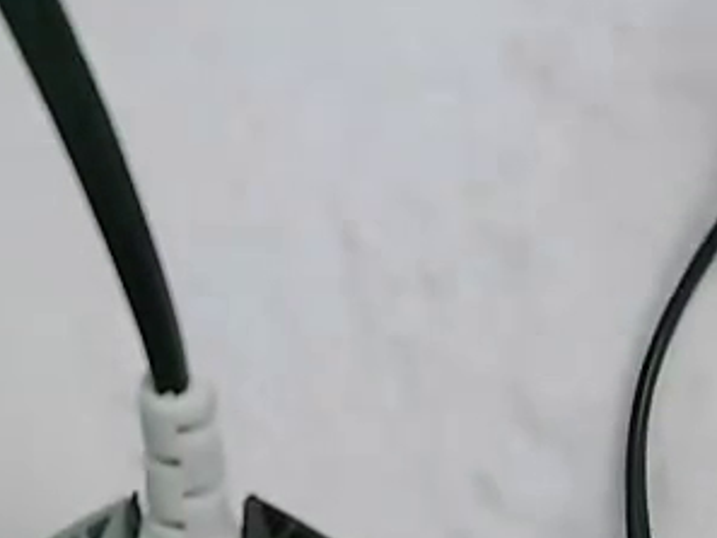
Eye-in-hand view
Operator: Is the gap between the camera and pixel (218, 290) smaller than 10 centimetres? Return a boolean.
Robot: false
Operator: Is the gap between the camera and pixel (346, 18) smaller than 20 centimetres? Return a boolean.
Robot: false
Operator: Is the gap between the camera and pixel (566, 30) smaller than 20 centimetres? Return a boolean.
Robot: false
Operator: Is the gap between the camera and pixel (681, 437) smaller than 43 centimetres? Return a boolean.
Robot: true
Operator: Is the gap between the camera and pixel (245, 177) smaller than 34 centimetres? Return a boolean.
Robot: true
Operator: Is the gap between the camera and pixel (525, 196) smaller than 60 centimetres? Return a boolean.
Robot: true
